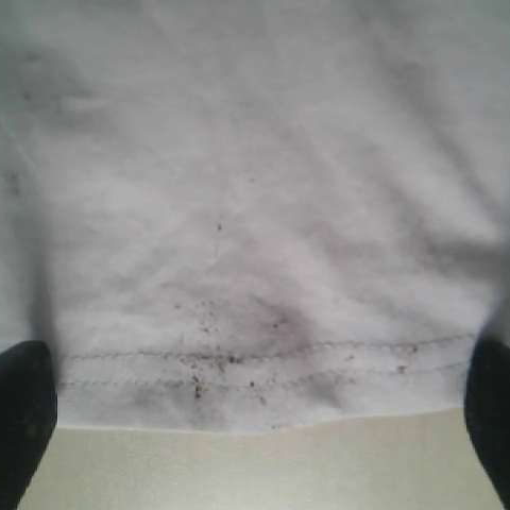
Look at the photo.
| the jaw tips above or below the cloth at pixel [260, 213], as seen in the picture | below |
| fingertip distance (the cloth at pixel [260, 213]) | 37 millimeters |
